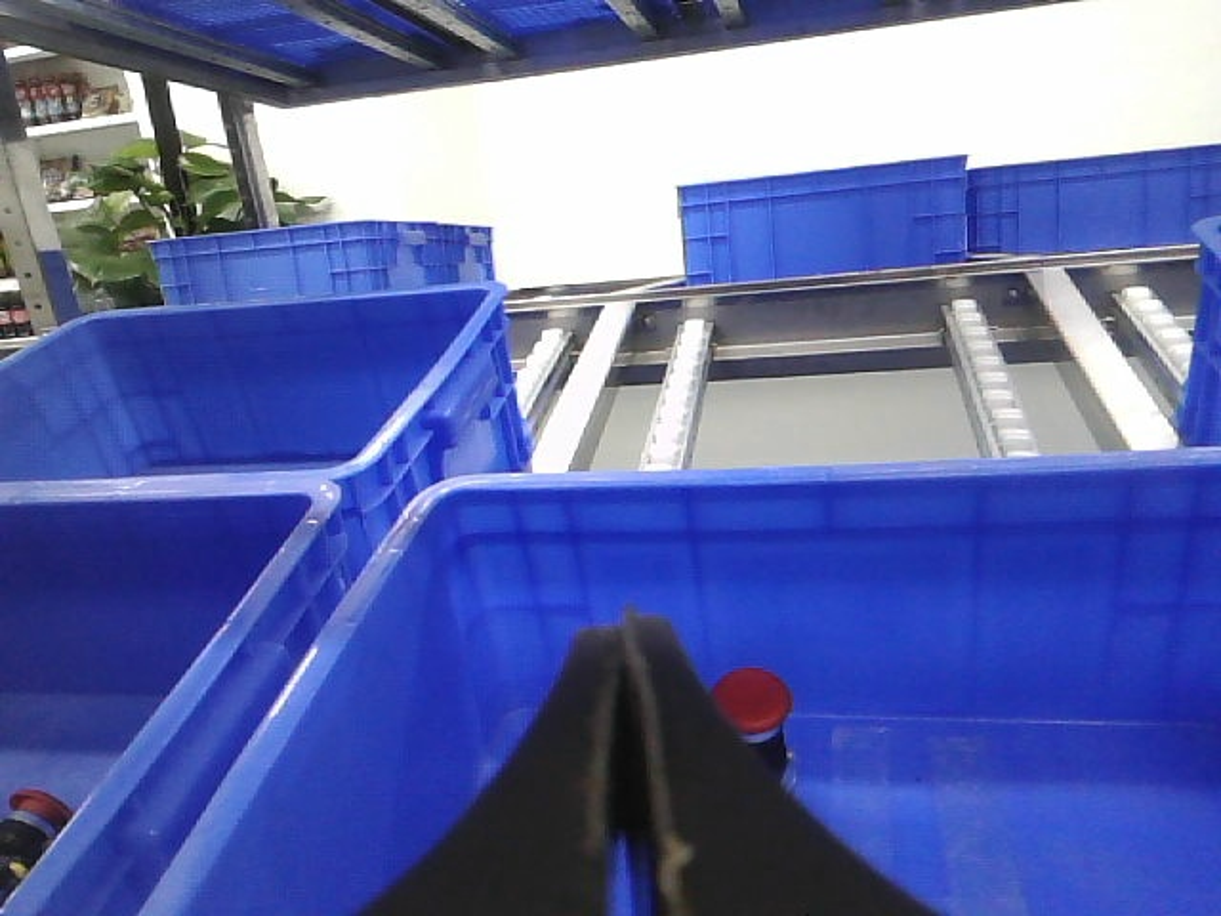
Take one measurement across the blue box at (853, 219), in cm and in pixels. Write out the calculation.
Real span ≈ 42.5 cm
Edges: (683, 237), (964, 208)
Span in pixels = √((964 − 683)² + (237 − 208)²) = 282 px
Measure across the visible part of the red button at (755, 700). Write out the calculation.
Real span ≈ 3.5 cm
Edges: (729, 674), (779, 723)
Span in pixels = √((779 − 729)² + (723 − 674)²) = 70 px
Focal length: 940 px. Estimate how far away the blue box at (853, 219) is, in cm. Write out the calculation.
Depth = focal length × real span / span in pixels = 940 × 42.5 / 282 = 141.7 cm
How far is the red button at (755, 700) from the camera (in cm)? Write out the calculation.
Depth = focal length × real span / span in pixels = 940 × 3.5 / 70 = 47.0 cm
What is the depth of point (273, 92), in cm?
212.2
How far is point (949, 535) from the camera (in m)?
0.46
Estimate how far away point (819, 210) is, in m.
1.47
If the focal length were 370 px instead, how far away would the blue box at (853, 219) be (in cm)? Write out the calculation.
Depth = focal length × real span / span in pixels = 370 × 42.5 / 282 = 55.8 cm
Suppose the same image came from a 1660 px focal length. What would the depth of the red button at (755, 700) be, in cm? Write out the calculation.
Depth = focal length × real span / span in pixels = 1660 × 3.5 / 70 = 83.0 cm
